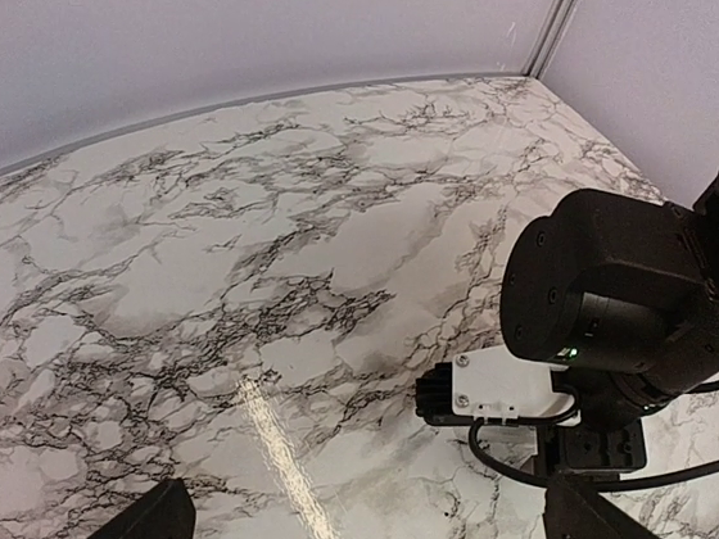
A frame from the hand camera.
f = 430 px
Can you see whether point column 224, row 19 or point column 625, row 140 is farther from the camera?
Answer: Point column 625, row 140.
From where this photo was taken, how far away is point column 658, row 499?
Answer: 28.6 cm.
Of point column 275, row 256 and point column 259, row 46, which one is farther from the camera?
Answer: Point column 259, row 46.
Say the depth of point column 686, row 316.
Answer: 13.3 cm.
